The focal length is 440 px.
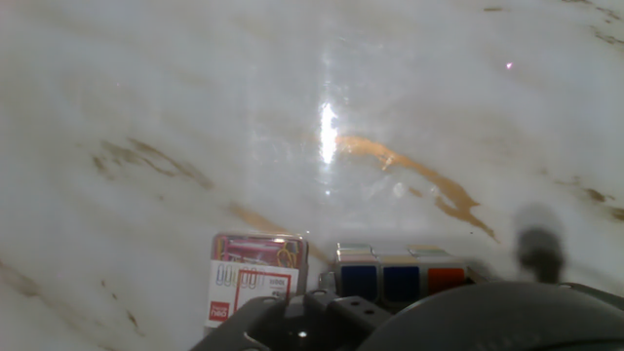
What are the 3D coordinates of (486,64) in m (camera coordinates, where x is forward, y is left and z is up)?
(0.264, -0.100, 0.067)

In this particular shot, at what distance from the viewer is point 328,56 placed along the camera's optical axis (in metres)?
0.268

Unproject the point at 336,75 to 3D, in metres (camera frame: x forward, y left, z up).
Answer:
(0.267, -0.011, 0.062)

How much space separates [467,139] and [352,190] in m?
0.075

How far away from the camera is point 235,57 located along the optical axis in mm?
270

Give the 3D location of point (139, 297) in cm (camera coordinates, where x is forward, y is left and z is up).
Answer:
(26.4, 10.6, -7.2)

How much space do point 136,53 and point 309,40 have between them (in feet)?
0.349

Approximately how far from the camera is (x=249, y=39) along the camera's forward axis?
270 millimetres

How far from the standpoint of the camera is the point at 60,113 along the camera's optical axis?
0.271 meters

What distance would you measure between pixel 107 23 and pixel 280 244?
173mm

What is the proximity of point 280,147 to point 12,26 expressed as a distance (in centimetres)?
18.5

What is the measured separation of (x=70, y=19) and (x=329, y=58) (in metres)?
0.162

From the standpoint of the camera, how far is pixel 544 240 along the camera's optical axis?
0.845ft

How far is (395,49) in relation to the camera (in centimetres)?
26.7

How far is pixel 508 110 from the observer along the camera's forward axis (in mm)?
262

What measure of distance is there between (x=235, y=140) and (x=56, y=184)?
11.2 cm

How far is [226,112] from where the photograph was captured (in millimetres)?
268

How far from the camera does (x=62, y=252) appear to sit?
0.267 meters
